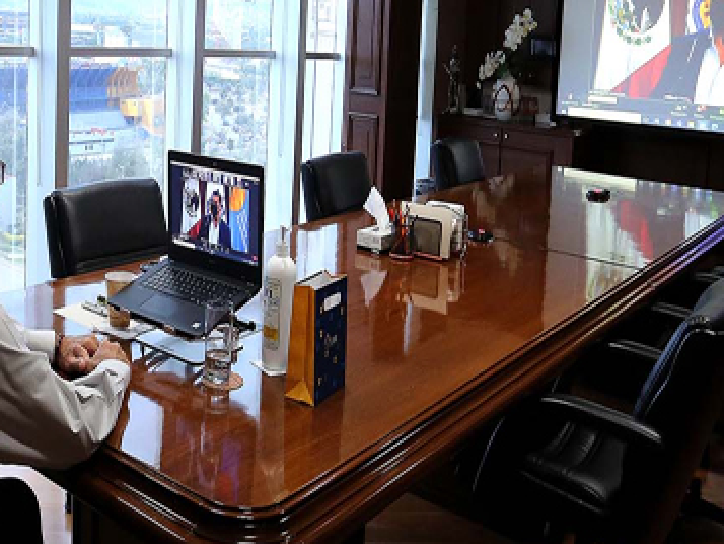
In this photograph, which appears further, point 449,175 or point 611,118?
point 611,118

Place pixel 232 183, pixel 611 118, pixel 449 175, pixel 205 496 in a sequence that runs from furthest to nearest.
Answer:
pixel 611 118, pixel 449 175, pixel 232 183, pixel 205 496

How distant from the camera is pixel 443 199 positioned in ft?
14.3

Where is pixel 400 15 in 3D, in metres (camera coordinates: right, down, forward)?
(0.23, -1.62, 6.53)

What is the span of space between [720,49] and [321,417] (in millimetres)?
5155

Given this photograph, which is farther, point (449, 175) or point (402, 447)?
point (449, 175)

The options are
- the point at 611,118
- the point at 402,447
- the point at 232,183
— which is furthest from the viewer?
the point at 611,118

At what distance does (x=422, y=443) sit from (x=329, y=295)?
1.04 ft

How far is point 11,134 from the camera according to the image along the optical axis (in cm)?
484

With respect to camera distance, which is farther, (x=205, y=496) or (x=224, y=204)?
(x=224, y=204)

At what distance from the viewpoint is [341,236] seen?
3531mm

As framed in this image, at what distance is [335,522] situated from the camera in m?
1.60

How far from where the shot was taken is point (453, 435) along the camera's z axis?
1946 mm

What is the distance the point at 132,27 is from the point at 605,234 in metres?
2.89

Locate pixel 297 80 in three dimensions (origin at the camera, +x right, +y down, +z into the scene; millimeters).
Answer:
(-435, -1262, 6725)

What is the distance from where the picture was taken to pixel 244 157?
6512mm

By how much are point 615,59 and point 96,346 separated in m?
5.34

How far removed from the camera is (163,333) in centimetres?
223

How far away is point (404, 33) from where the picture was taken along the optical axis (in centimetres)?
662

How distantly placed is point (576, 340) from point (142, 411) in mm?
1177

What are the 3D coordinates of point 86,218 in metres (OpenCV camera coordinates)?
(-0.82, -0.16, 2.97)

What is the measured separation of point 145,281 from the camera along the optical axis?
8.03 feet

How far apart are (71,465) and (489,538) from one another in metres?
1.84
